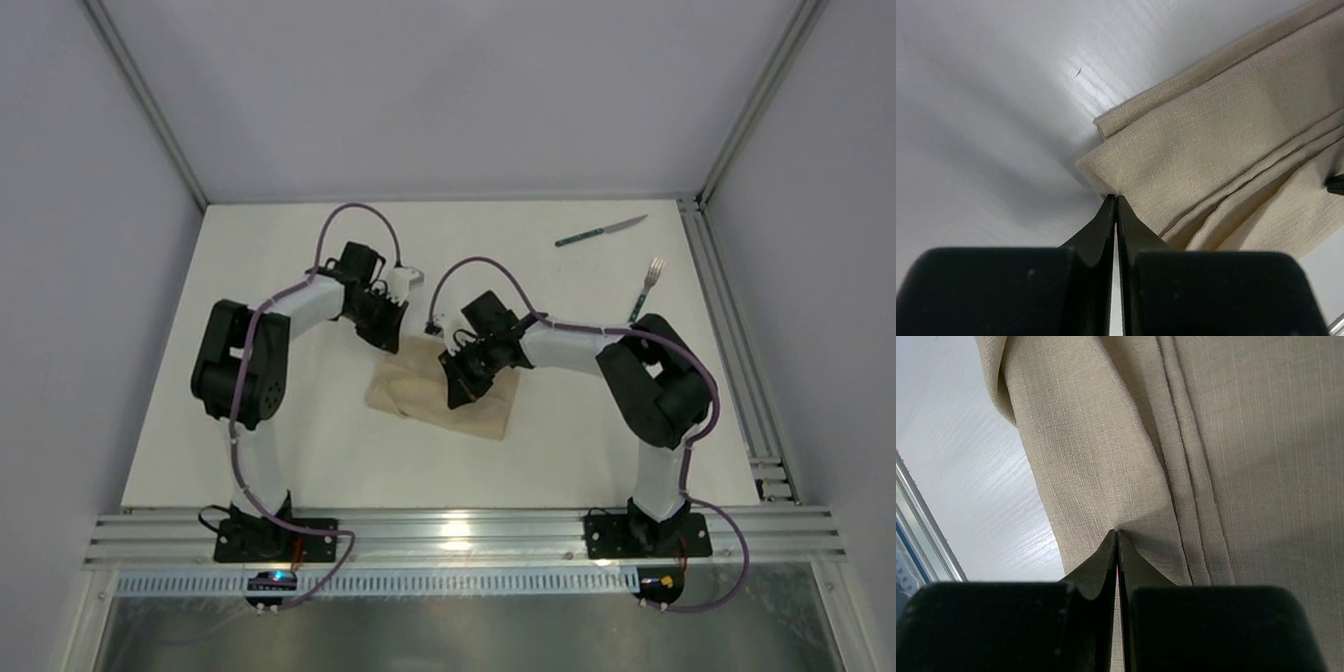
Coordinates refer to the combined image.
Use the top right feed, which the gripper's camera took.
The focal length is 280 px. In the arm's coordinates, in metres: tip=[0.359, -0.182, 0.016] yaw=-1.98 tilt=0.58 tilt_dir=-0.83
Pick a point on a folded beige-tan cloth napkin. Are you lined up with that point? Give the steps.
Folded beige-tan cloth napkin: pixel (1225, 140)
Where the gripper would land: (1113, 201)
Error right in the image: about 0.066 m
Error up in the image: about 0.030 m
Image right, in the arm's axes = (cos(yaw), sin(yaw)) = (cos(-1.98), sin(-1.98)) = (-0.398, -0.917)
Image up, in the arm's axes = (-sin(yaw), cos(yaw)) = (0.917, -0.398)
Move = error right * image right + error up * image up = 0.066 * (-0.398, -0.917) + 0.030 * (0.917, -0.398) = (0.001, -0.072) m
Goal = tip + move = (0.359, -0.182) + (0.001, -0.072) = (0.360, -0.254) m
Length of the move = sqrt(0.001^2 + (-0.072)^2) = 0.072 m
Lined up (within 0.02 m)? 0.072 >= 0.02, so no
